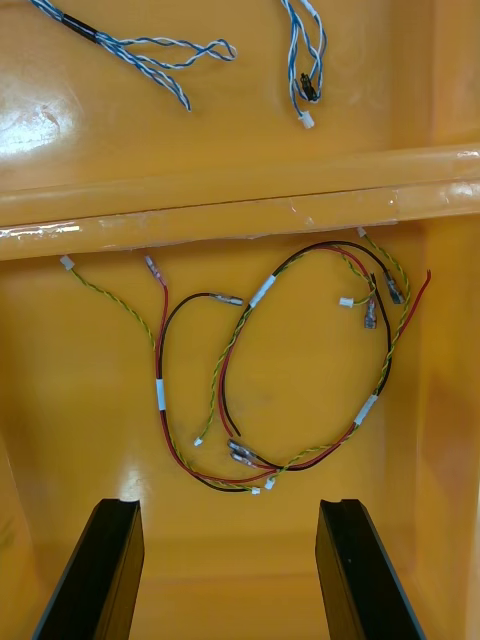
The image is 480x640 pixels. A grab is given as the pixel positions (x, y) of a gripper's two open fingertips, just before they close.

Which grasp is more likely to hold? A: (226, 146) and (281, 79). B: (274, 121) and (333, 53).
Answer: B

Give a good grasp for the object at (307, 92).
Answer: [[281, 122], [332, 58]]

